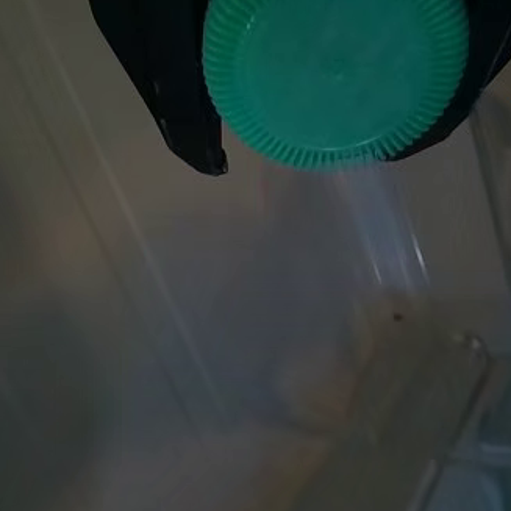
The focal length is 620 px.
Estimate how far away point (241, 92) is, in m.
0.072
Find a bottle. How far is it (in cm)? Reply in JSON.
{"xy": [336, 24], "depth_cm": 6.7}
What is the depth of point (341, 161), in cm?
7.8
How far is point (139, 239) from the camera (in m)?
0.238
